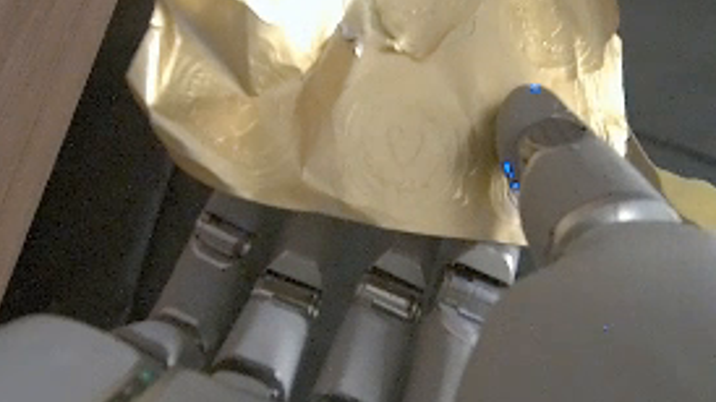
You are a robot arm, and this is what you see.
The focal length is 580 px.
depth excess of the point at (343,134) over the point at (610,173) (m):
0.037
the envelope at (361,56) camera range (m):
0.132
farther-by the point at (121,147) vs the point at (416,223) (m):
0.410
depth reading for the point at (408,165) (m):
0.127
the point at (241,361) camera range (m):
0.111
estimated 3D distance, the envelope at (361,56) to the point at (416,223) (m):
0.036
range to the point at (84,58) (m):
0.503
